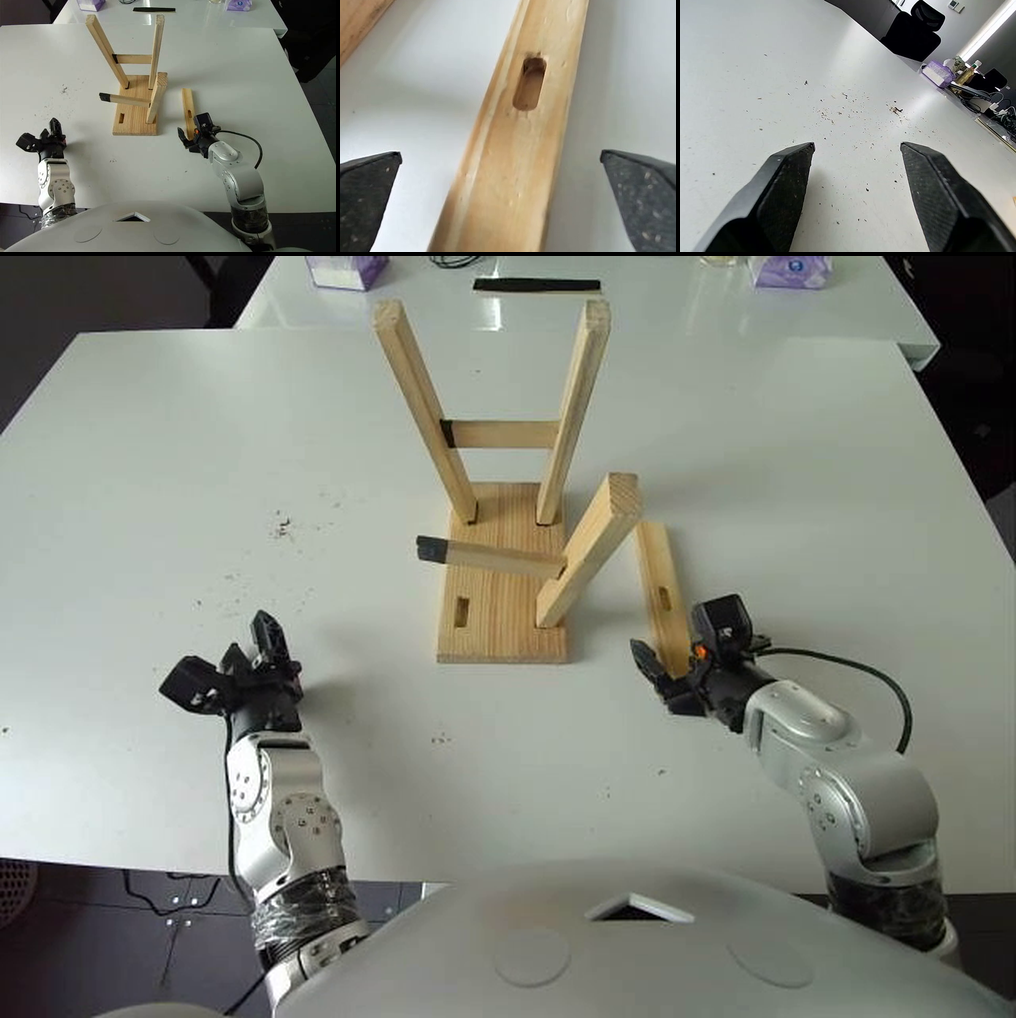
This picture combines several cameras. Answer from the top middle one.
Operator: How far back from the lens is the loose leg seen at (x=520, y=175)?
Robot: 8.8 centimeters
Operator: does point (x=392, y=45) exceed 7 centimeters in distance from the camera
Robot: yes
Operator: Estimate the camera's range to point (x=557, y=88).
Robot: 10.7 centimeters
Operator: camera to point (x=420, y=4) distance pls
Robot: 18.9 centimeters
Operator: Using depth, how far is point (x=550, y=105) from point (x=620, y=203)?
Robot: 4.9 centimeters
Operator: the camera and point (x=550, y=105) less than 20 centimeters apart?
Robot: yes
